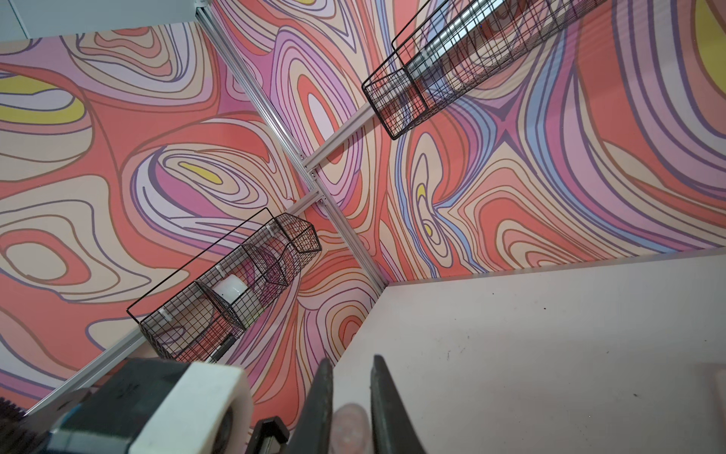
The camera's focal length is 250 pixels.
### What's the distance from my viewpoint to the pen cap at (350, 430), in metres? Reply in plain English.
The camera sees the pen cap at (350, 430) at a depth of 0.062 m.

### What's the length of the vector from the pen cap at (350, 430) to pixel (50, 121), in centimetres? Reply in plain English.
The distance of the pen cap at (350, 430) from pixel (50, 121) is about 77.4 cm.

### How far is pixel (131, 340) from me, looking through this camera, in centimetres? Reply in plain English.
The depth of pixel (131, 340) is 47.7 cm.

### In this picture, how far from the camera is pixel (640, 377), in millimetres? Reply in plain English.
In this image, the depth of pixel (640, 377) is roughly 299 mm.

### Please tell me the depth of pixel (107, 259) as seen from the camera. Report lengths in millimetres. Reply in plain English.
Seen from the camera, pixel (107, 259) lies at a depth of 506 mm.

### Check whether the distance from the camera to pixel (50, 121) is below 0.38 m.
no

